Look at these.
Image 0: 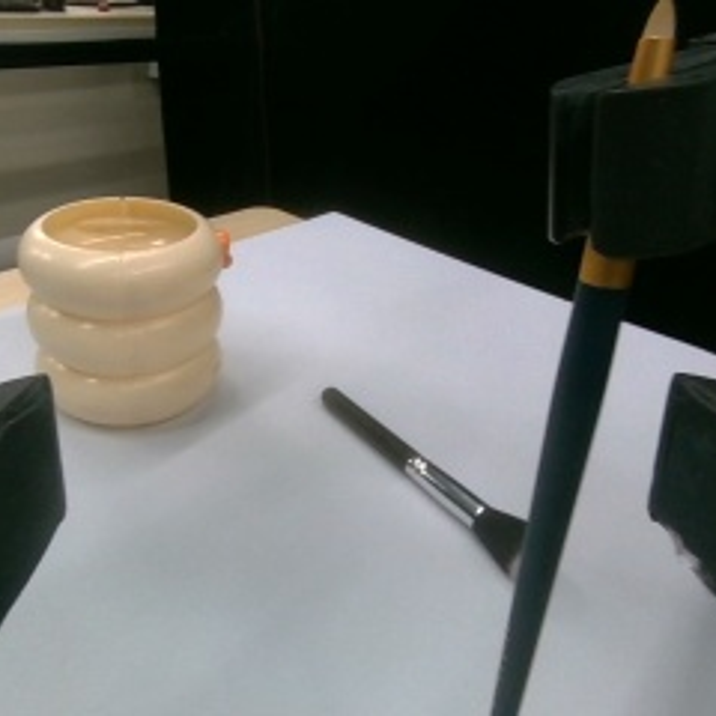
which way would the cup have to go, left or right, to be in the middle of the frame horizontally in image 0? right
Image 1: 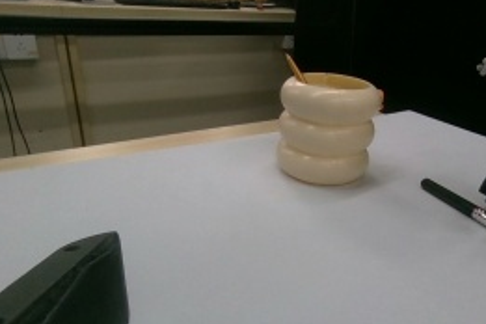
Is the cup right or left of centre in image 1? right
